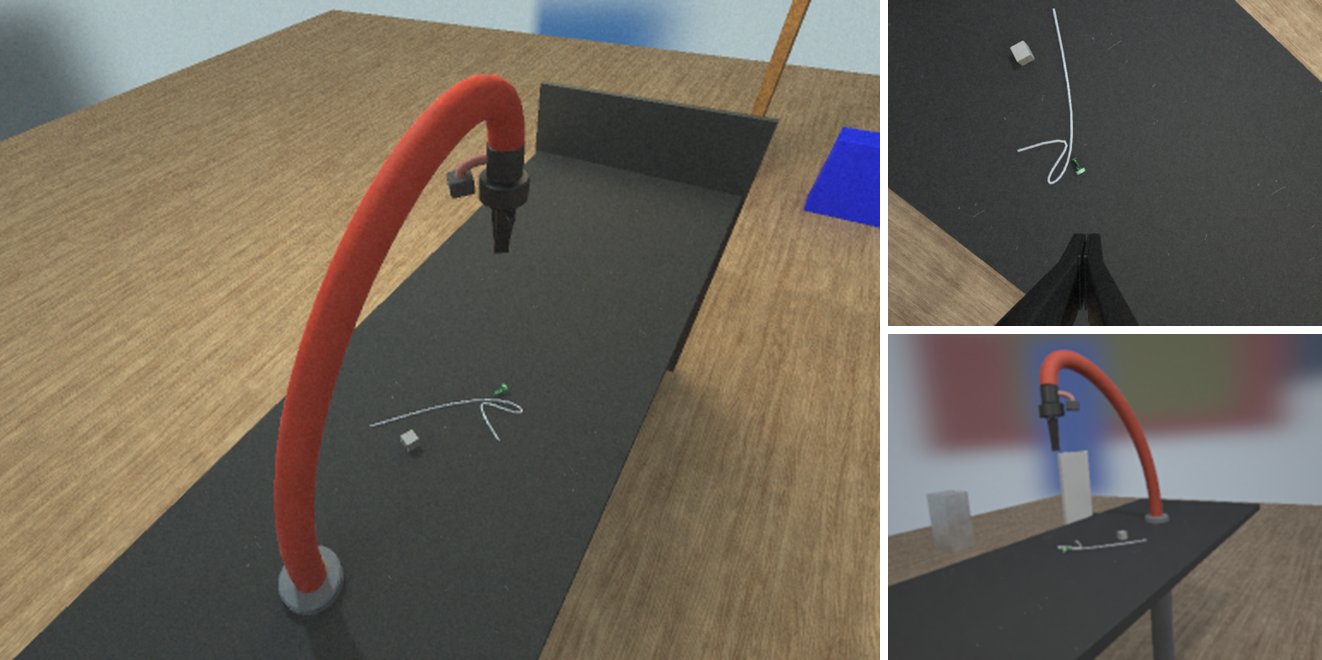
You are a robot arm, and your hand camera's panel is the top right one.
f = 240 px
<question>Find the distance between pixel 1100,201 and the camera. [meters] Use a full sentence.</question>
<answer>From where the picture was taken, pixel 1100,201 is about 0.412 m away.</answer>
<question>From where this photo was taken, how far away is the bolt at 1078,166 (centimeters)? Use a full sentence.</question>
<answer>Measured from the camera, the bolt at 1078,166 is 39.5 cm away.</answer>
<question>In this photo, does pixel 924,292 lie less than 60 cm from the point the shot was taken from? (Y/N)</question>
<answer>N</answer>
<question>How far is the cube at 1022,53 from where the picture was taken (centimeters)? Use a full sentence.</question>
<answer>The z-distance from the camera to the cube at 1022,53 is 36.3 cm.</answer>
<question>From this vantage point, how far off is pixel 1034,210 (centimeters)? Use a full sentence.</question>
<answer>The camera sees pixel 1034,210 at a depth of 41.6 cm.</answer>
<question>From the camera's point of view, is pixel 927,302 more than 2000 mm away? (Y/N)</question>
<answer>N</answer>
